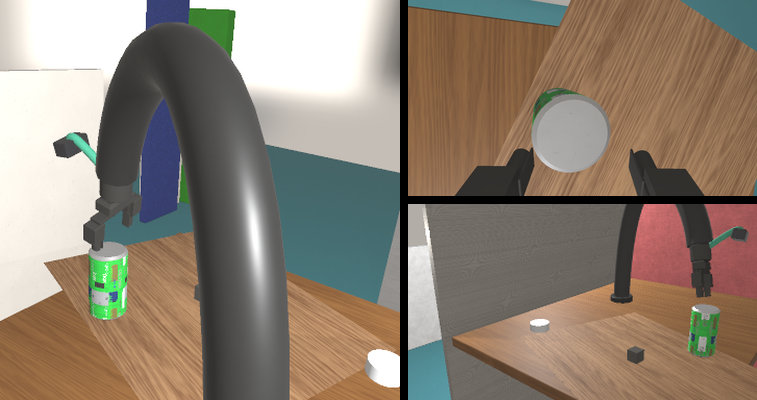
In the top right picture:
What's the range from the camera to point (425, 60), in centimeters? 24.9 cm.
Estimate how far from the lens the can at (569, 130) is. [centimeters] 16.8 cm.
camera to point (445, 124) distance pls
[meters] 0.260 m.
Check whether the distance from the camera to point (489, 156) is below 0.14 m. No.
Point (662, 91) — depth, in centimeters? 32.0 cm.
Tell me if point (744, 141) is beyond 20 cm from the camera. Yes.
